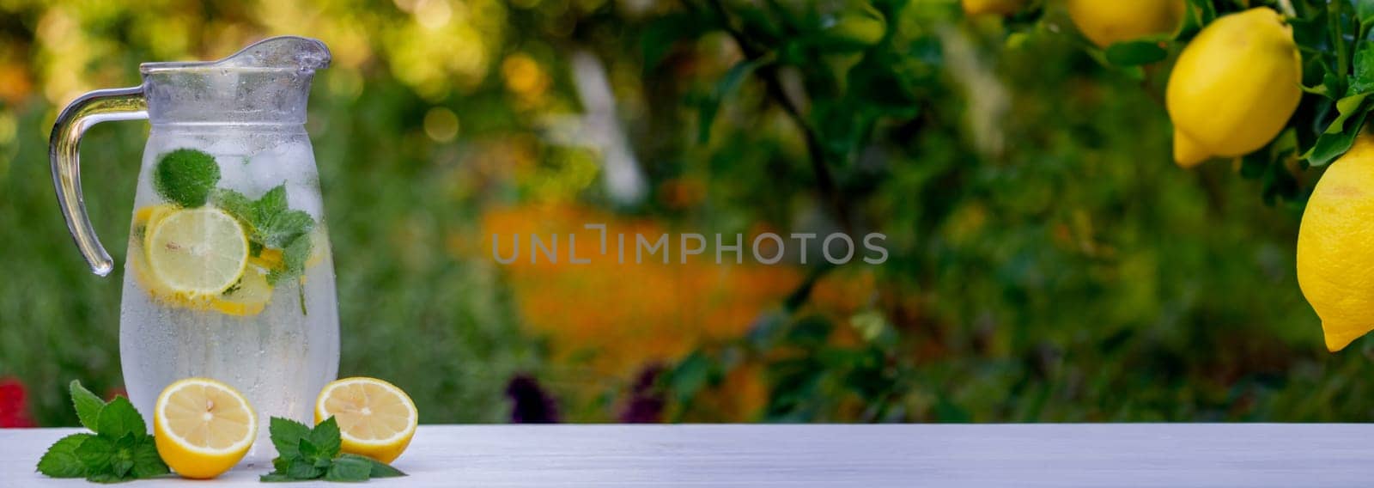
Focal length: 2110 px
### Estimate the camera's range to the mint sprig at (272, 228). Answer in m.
I'd estimate 1.32 meters.

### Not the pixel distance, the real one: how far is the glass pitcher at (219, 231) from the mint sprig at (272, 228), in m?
That's roughly 0.03 meters.

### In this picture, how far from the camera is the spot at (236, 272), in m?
Roughly 1.31 meters from the viewpoint.

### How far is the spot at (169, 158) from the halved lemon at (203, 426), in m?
Just about 0.18 meters.

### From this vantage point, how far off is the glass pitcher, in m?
That's 1.31 meters.

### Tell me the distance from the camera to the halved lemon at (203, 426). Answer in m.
Estimated at 1.25 meters.

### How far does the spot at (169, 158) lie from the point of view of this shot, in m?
Close to 1.32 meters.

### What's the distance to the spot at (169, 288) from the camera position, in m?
1.32 meters, roughly.

